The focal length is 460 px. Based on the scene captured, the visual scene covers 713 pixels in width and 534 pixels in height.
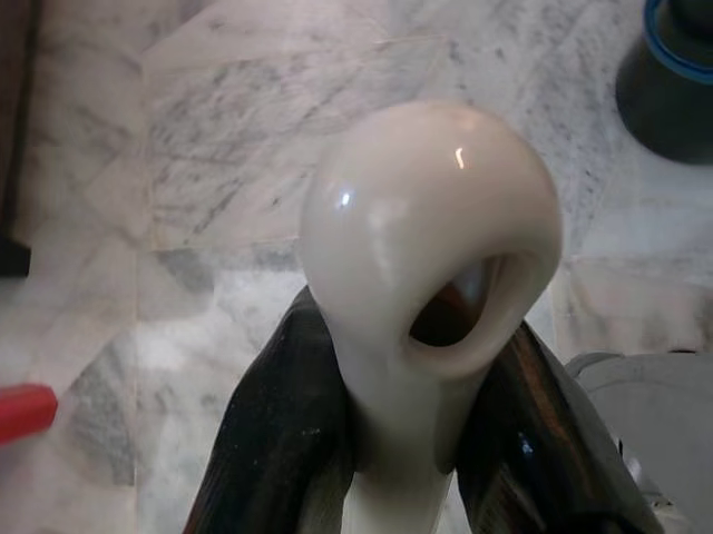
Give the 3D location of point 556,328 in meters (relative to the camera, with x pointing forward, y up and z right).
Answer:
(0.636, -0.088, 0.274)

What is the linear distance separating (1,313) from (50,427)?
236 mm

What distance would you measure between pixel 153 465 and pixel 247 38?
0.73 meters

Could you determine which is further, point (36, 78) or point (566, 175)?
point (36, 78)

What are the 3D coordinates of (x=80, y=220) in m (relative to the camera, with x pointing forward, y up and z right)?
(0.808, 0.081, -0.502)

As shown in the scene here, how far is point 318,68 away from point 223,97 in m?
0.17

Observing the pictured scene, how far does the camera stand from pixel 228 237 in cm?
73.4

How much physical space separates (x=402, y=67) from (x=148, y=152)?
1.523 feet

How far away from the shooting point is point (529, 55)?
71.4 cm

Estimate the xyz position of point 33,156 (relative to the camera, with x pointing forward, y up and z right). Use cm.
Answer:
(82.9, 20.2, -60.0)

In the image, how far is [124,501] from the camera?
2.283 feet

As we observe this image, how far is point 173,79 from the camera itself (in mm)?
810

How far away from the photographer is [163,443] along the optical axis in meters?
0.69

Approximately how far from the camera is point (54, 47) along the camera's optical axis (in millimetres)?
845

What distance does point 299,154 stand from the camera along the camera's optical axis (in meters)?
0.74

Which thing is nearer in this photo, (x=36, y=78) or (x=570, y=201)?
(x=570, y=201)

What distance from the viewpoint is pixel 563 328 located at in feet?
2.08

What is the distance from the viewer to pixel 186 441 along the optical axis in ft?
2.26

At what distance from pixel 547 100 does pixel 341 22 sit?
37.3 centimetres

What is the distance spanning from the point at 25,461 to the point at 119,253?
36.8 cm

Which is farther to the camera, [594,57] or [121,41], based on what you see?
[121,41]
